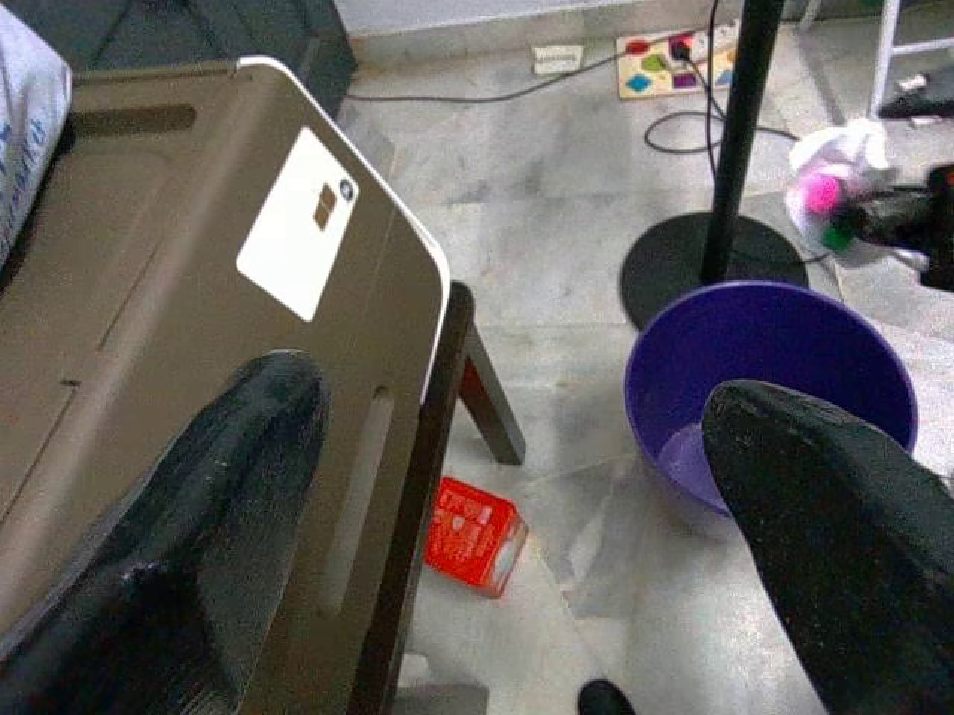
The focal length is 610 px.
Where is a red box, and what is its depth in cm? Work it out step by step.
Pixel: (474, 534)
Edges: (455, 580), (490, 493)
Apparent size = √((490 - 455)² + (580 - 493)²) = 94 px
Real size ≈ 11.3 cm
Depth = focal length × real size / apparent size = 610 × 11.3 / 94 = 73.3 cm
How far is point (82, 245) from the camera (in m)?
0.298
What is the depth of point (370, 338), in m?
0.367
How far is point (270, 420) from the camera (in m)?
0.077
